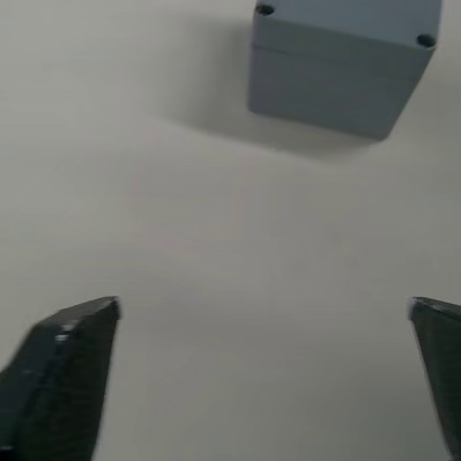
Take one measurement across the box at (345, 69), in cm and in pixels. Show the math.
True size ~ 7.7 cm
Endpoints: (250, 69), (424, 69)
Apparent size = 424 - 250 = 174 px
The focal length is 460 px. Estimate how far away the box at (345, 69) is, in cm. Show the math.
Depth = focal length * true size / apparent size = 460 * 7.7 / 174 = 20.4 cm
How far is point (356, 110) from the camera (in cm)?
22.3
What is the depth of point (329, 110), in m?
0.226
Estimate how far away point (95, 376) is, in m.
0.082
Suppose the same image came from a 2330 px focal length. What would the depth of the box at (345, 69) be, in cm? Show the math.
Depth = focal length * true size / apparent size = 2330 * 7.7 / 174 = 103.1 cm
